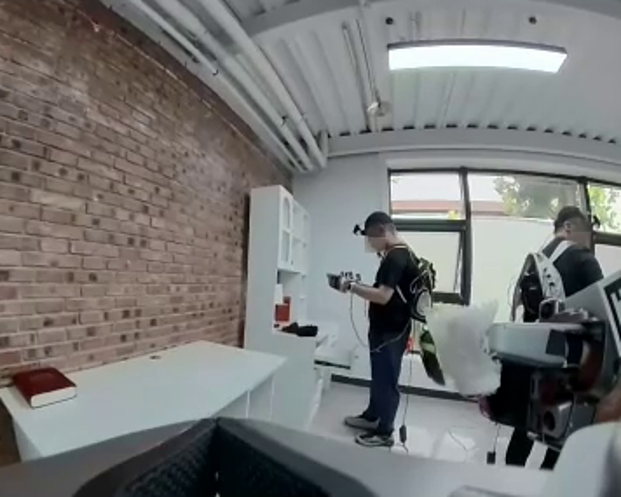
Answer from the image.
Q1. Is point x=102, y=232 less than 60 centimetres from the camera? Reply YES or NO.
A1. NO

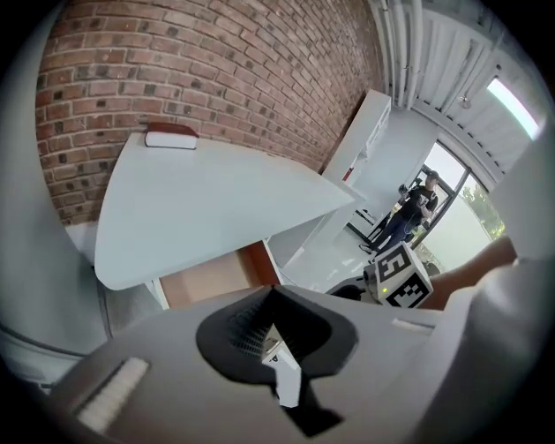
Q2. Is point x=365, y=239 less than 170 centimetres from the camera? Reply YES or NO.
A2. NO

